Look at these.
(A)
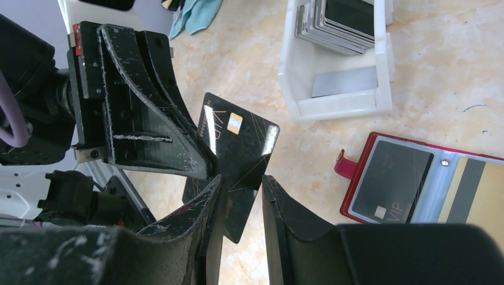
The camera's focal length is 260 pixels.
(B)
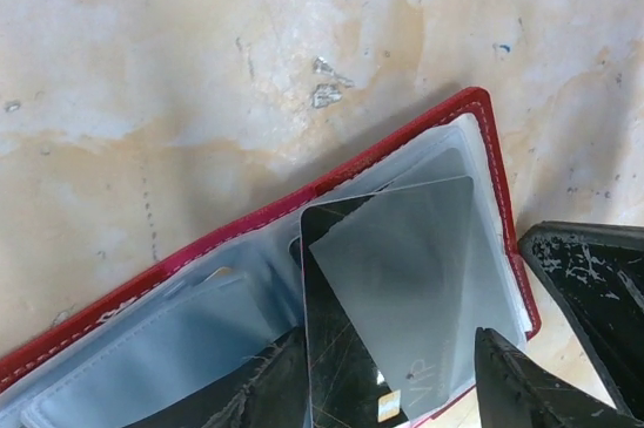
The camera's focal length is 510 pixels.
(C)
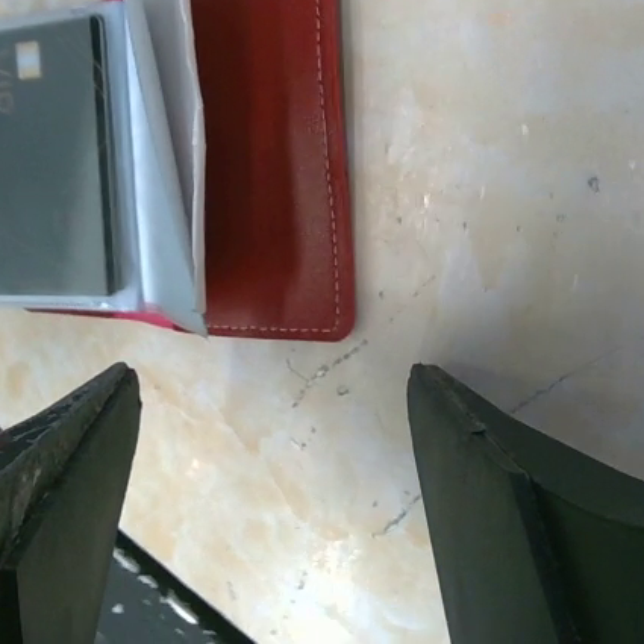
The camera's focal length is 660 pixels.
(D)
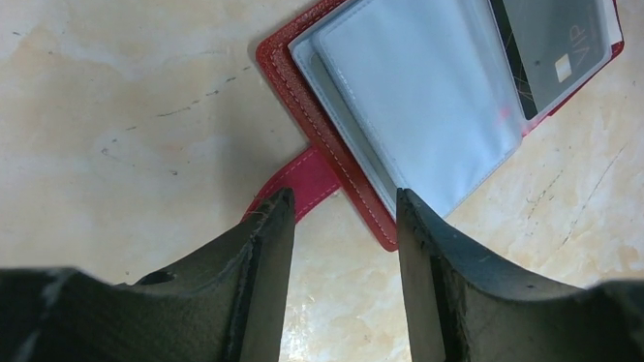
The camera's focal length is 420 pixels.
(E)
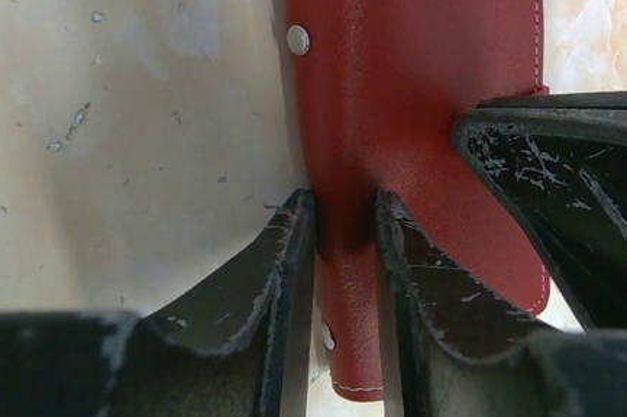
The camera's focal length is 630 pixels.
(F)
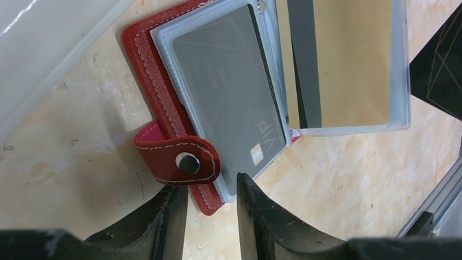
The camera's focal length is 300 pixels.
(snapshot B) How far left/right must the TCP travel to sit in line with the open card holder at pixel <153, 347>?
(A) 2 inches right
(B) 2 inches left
B
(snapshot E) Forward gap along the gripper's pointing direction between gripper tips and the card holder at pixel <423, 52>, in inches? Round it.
1 inch.
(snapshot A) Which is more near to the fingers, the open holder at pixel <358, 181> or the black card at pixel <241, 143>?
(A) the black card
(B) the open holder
A
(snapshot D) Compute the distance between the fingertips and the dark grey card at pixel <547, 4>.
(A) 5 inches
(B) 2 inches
A
